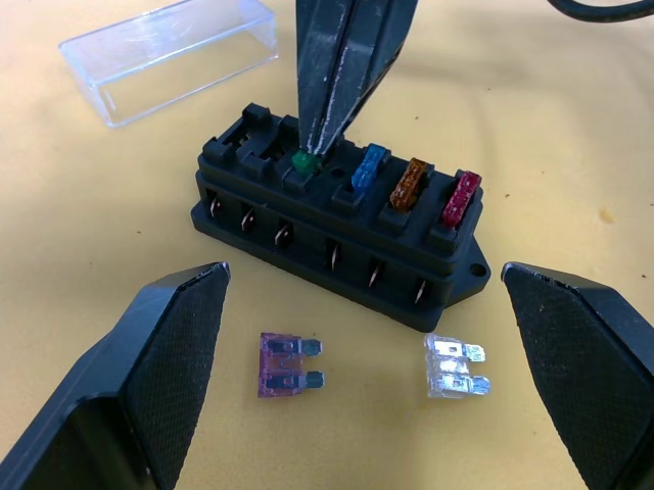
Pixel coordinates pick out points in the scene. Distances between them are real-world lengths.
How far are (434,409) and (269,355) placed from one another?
54 mm

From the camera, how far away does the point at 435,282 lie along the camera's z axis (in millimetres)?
125

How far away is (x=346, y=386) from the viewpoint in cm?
12.8

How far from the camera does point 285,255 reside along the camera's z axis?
0.145m

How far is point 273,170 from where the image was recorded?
13.9cm

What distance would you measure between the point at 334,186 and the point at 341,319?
0.153 ft

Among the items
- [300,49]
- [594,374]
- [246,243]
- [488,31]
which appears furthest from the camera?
[488,31]

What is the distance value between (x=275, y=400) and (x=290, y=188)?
0.221 feet

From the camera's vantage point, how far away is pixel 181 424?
7.1 centimetres

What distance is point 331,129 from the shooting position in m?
0.120

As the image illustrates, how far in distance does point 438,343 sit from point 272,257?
0.065 m

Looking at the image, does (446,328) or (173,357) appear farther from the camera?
(446,328)

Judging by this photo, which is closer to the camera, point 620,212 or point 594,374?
point 594,374

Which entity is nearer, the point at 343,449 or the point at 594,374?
the point at 594,374

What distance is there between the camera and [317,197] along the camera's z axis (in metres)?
0.132

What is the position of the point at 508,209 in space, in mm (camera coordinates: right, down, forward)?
(74, -14, 166)

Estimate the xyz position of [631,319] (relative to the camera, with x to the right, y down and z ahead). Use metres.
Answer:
(0.051, 0.013, 0.067)

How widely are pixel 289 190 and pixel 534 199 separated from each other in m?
0.107

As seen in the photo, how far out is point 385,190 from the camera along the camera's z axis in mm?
134

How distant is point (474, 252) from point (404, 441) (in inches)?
2.75

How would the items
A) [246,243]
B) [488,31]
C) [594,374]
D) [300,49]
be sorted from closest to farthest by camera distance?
[594,374], [300,49], [246,243], [488,31]

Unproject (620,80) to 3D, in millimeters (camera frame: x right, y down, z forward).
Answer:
(159, -89, 218)

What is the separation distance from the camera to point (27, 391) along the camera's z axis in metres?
0.124
